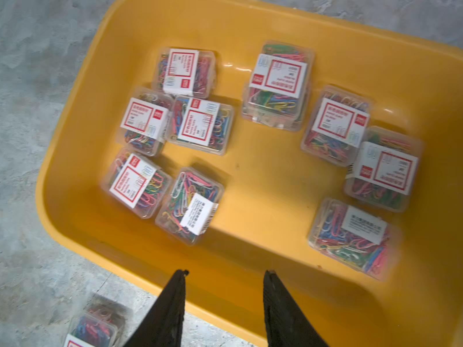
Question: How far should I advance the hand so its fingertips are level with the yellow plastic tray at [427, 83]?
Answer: 12.9 centimeters

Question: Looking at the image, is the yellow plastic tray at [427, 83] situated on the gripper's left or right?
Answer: right

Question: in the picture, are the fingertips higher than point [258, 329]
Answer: yes

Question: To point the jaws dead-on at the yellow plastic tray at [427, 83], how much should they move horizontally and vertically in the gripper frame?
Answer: 18.5 centimeters to the right, then 7.6 centimeters up

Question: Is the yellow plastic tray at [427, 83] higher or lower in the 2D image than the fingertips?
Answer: higher

